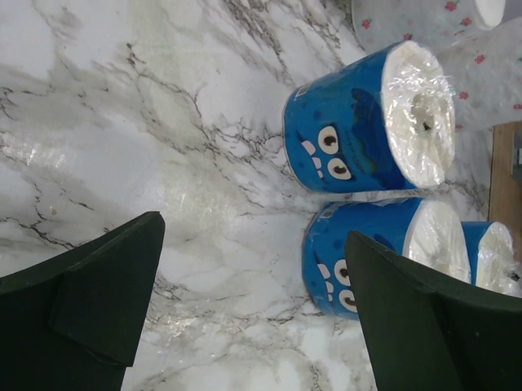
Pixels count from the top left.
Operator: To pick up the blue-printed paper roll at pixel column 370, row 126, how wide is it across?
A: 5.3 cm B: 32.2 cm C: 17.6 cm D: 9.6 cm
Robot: D
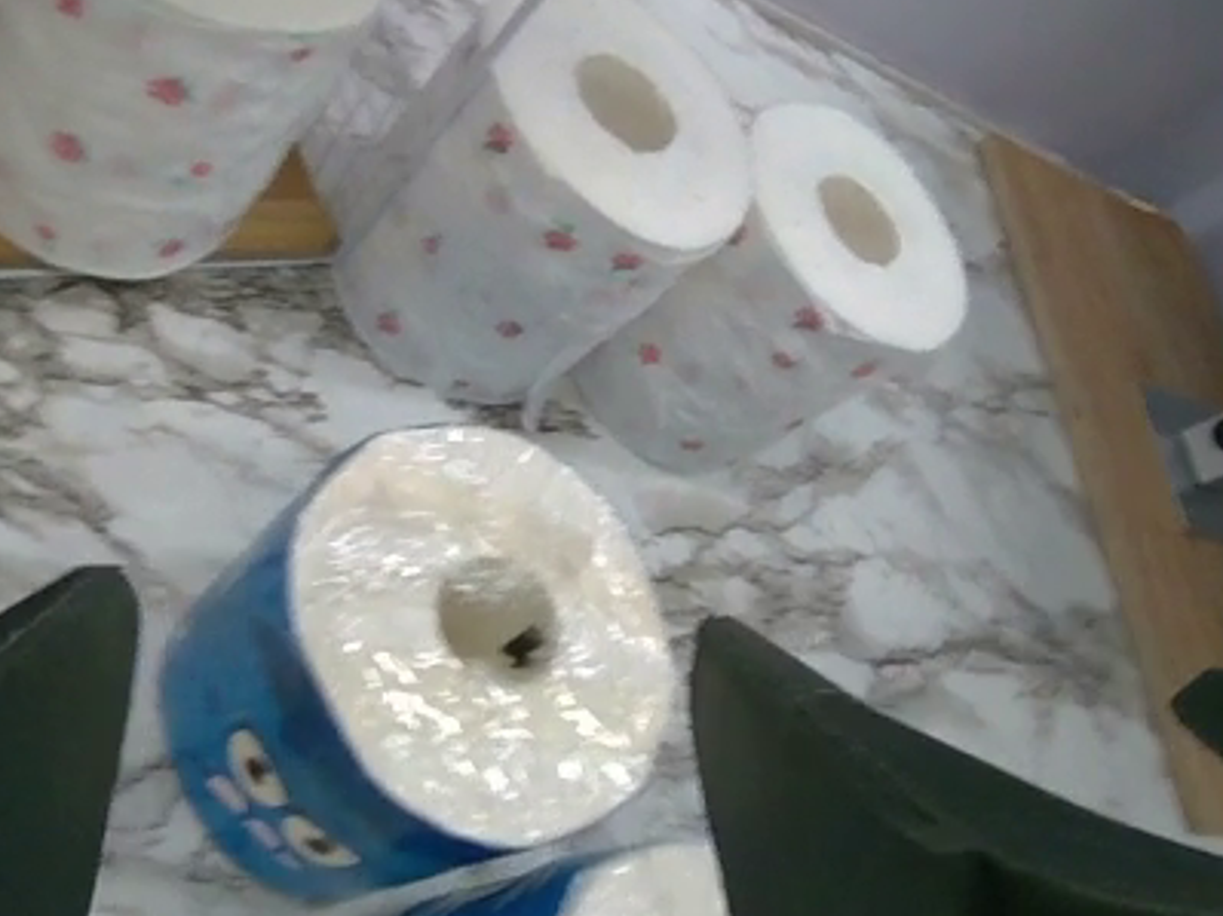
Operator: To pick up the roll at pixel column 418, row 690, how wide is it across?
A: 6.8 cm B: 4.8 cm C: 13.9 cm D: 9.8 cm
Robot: C
